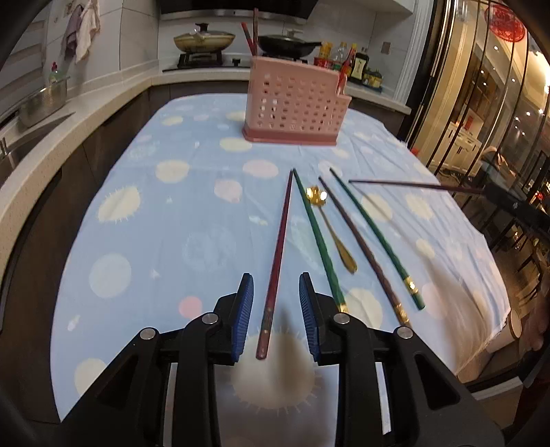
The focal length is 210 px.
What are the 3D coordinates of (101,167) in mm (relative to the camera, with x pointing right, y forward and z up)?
(-429, 378, 137)

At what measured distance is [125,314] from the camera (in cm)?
12.8

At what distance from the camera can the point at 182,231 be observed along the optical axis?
0.19 m

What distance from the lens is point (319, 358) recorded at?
6.5cm

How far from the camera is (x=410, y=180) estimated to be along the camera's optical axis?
1.193 ft

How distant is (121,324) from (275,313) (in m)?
0.13

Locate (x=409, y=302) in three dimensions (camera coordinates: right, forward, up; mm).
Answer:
(139, 177, -82)

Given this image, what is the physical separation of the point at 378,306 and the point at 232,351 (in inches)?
6.22

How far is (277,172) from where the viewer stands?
287 mm

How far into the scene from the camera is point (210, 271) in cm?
17.3

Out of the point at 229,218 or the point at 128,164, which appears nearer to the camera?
the point at 229,218

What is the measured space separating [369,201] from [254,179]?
16.3 centimetres

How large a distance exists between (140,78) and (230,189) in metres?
0.76

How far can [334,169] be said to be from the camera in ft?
1.06

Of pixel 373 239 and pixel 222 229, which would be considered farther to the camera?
pixel 373 239

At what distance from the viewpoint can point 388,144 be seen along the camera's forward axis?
1.583 ft

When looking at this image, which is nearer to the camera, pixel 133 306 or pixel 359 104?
pixel 133 306

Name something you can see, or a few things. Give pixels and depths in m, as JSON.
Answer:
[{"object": "pink perforated utensil holder", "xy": [296, 103], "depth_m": 0.308}, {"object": "gold spoon", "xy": [330, 227], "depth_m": 0.232}, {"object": "brown chopstick", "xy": [365, 247], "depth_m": 0.216}, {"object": "red chopstick", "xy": [280, 241], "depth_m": 0.207}]
